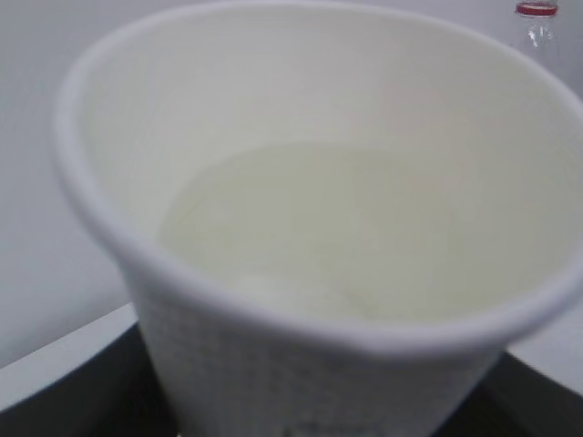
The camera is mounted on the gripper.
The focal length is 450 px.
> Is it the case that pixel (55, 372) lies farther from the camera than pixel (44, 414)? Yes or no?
Yes.
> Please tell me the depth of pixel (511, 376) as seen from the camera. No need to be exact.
About 3 inches.
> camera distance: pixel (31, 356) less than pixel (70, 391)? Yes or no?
No.
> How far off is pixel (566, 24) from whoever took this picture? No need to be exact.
About 22 inches.
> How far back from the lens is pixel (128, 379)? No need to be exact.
About 3 inches.
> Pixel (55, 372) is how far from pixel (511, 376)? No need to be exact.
About 14 inches.
